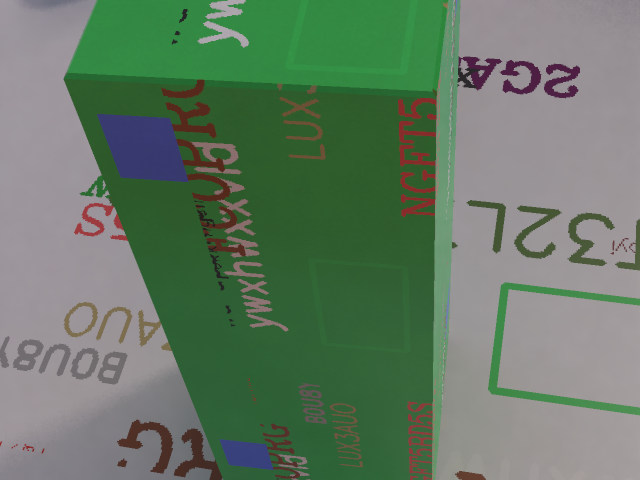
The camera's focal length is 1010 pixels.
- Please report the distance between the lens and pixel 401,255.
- 21.3 centimeters
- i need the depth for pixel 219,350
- 25.9 centimeters
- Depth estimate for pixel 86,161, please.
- 44.1 centimeters
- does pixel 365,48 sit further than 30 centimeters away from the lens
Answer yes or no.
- no
